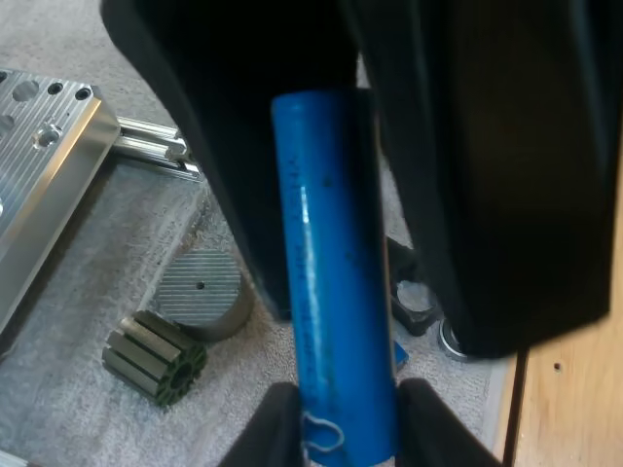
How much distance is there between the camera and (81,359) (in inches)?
13.81

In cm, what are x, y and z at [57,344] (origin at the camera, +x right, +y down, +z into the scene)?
(-15.9, 6.0, 35.7)

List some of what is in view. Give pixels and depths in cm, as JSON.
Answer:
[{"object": "blue cylinder", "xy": [336, 282], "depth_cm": 7.7}, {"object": "round grey disc", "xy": [200, 293], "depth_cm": 33.2}]

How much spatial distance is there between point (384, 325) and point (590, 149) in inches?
1.29

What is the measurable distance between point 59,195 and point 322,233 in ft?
1.076

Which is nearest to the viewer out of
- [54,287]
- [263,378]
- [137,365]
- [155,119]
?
[137,365]

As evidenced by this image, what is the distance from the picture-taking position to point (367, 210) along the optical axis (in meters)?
0.077

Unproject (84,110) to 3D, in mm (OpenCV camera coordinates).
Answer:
(-148, -83, 369)

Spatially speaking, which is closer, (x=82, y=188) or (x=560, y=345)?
(x=560, y=345)

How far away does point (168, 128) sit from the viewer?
40.2 centimetres

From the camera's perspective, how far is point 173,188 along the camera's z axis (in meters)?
0.402

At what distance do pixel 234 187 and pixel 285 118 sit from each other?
26 millimetres

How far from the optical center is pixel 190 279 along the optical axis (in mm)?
337

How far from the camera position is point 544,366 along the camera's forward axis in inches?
12.50

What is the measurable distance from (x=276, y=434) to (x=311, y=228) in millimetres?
26

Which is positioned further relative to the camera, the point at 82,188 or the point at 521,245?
the point at 82,188

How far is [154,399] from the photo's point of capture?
0.308 meters

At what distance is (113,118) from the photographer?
393mm
